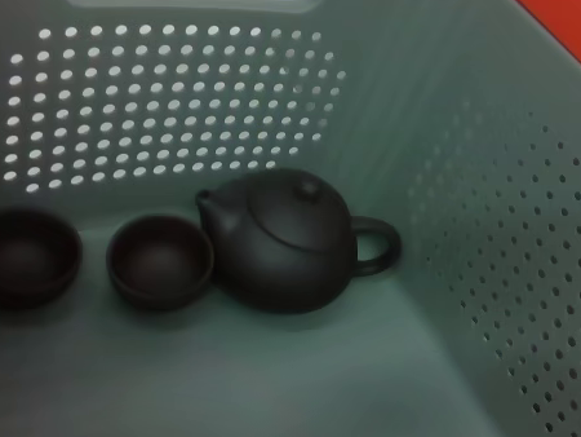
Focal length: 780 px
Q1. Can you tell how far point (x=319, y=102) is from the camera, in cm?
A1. 39.2 cm

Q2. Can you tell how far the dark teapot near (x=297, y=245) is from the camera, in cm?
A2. 36.9 cm

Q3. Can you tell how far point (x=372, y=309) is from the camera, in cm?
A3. 41.4 cm

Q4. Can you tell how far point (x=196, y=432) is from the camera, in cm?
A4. 33.9 cm

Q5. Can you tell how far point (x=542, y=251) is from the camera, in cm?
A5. 34.2 cm

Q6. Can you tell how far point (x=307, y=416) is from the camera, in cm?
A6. 35.9 cm

